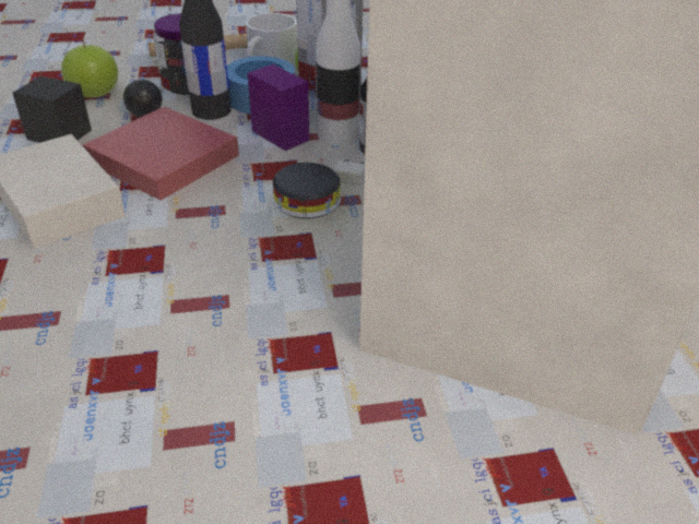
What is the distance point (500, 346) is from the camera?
2.042 ft

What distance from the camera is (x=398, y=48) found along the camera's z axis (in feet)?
1.622

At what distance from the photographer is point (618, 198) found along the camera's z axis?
1.624 ft

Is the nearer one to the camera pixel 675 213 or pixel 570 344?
pixel 675 213

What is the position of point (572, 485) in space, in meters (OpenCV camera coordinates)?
(0.186, 0.186, 0.581)

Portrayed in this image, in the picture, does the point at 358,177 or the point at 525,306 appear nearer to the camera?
the point at 525,306

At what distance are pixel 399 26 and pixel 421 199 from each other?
139 millimetres

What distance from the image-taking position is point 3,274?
0.783 metres

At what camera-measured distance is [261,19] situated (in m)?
1.206

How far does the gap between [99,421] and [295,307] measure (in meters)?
0.223

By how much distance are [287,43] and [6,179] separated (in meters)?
0.514

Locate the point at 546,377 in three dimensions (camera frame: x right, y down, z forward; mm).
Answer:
(176, 103, 622)

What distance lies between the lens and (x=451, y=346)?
2.119ft

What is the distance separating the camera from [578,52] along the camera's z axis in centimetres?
44.7

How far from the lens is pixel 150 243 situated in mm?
829

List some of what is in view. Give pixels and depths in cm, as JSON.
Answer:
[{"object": "can", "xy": [306, 190], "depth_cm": 85.8}, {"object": "box", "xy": [163, 152], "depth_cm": 93.3}]

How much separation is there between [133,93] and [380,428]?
25.95 inches
